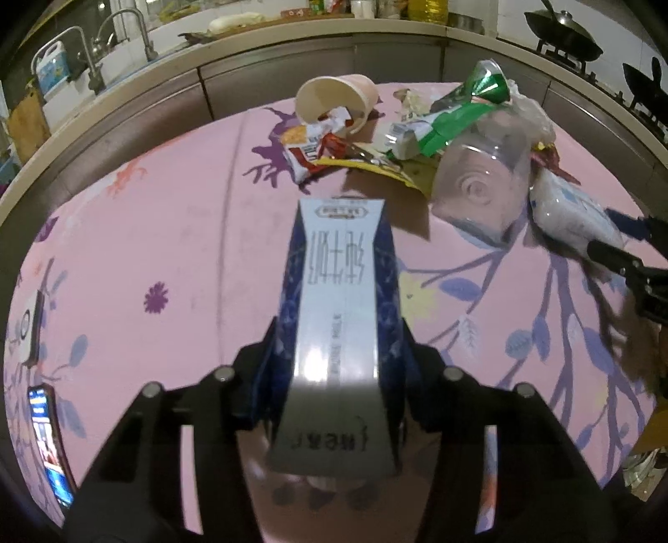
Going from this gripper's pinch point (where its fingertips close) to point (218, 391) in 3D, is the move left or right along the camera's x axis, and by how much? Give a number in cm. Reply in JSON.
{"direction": "left", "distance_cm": 3.8}

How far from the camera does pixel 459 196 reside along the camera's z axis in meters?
0.16

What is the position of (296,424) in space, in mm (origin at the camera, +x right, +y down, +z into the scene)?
(-14, 54, 74)

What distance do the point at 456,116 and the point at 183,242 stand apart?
0.731ft

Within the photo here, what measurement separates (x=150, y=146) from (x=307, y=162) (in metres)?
0.43

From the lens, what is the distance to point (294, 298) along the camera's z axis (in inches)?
3.85

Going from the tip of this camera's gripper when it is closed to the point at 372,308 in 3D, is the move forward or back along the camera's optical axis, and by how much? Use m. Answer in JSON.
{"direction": "back", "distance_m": 0.035}

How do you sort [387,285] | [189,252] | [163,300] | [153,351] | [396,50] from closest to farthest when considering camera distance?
[387,285]
[153,351]
[163,300]
[189,252]
[396,50]

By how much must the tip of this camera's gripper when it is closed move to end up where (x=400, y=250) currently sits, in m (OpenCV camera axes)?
(0.040, -0.044, 0.033)

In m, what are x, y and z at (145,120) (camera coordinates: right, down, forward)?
(-0.380, -0.285, 0.340)

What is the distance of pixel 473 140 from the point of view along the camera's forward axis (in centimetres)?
13.2

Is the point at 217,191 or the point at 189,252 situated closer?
the point at 189,252

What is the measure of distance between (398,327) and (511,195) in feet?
0.38

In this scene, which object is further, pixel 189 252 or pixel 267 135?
pixel 267 135

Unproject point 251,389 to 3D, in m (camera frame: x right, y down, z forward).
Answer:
(-0.028, 0.040, 0.073)

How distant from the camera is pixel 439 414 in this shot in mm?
65

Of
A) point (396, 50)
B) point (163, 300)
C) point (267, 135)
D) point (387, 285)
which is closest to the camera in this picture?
point (387, 285)

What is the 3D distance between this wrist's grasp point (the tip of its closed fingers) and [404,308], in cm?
4.1

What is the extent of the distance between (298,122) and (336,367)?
288 millimetres

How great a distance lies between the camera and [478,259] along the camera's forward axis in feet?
0.51

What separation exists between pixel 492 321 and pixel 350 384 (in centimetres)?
10.3

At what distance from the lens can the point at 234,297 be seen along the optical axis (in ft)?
0.50

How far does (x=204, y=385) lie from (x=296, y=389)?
3.2 centimetres

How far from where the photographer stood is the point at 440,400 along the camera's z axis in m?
0.07

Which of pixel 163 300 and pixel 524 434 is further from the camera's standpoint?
pixel 163 300

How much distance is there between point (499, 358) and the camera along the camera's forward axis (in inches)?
4.80

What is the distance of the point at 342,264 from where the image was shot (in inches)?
4.12
